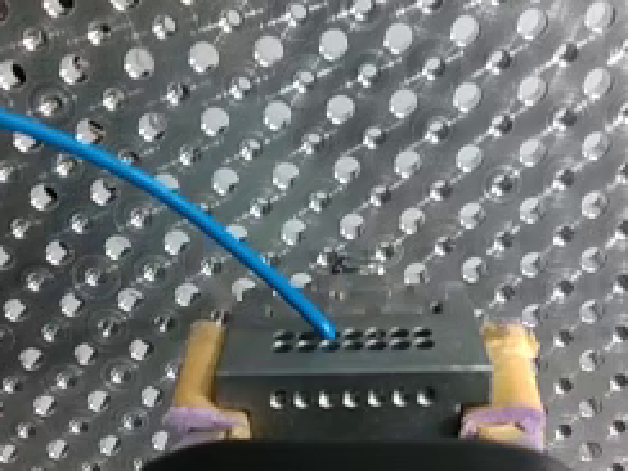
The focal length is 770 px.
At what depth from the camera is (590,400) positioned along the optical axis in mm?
284

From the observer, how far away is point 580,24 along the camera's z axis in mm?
231

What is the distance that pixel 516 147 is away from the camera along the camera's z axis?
246mm

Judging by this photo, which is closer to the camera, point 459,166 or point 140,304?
point 459,166

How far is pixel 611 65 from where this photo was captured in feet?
0.771

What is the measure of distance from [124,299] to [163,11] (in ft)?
0.328

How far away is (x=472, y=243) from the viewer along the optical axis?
0.853 ft

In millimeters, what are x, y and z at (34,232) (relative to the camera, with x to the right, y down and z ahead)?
(-94, -1, 265)

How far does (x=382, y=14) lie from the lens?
0.233 meters

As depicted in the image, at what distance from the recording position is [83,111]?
24.9 cm

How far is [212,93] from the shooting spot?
245mm

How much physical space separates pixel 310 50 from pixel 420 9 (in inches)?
1.40

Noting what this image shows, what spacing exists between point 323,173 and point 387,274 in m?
0.042

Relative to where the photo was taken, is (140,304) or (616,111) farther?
(140,304)

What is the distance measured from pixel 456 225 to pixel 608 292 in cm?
5.9

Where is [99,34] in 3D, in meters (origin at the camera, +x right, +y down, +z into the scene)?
(-0.065, -0.061, 0.239)

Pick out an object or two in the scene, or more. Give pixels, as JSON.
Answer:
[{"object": "dark connector", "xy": [353, 351]}, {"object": "blue cable", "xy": [60, 142]}]
